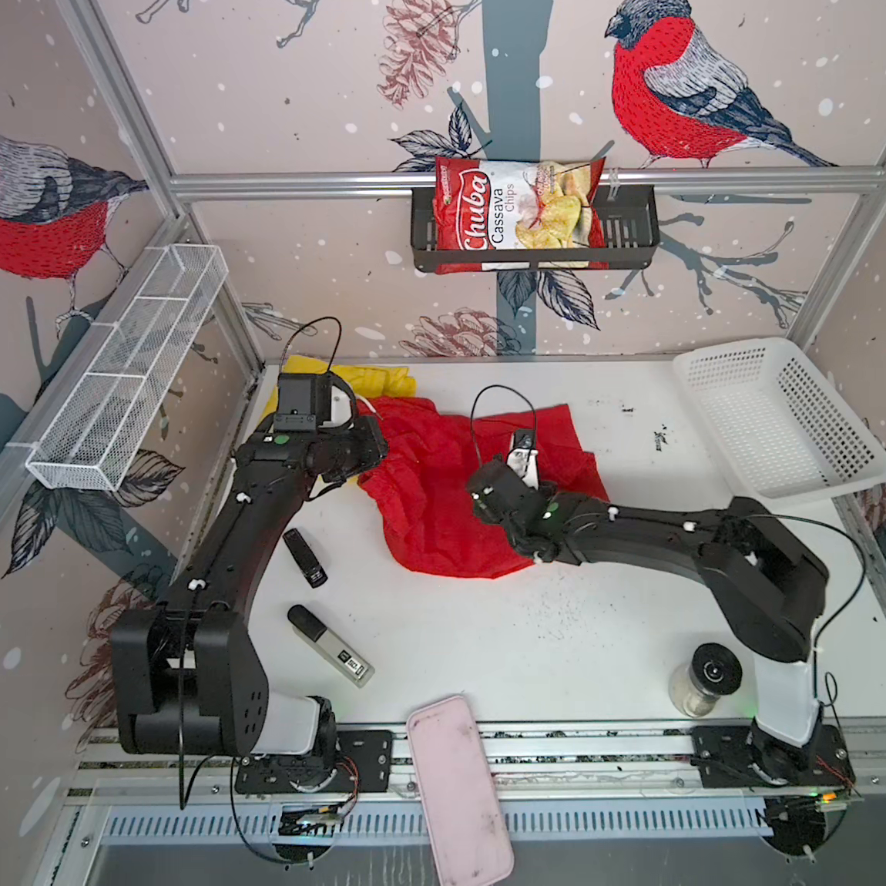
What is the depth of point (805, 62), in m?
0.86
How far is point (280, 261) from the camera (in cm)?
110.4
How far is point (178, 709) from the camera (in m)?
0.43
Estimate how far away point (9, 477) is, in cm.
61.6
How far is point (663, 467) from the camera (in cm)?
107.7
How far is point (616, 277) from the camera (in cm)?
116.9
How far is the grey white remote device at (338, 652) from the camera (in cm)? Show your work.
Edge pixels: (306, 624), (371, 680)
True size ≈ 12.4 cm
Size in the image = √((371 − 306)² + (680 − 624)²) = 86 px
Focal length ≈ 560 px
Distance = focal length × true size / size in the image = 560 × 12.4 / 86 = 80.7 cm
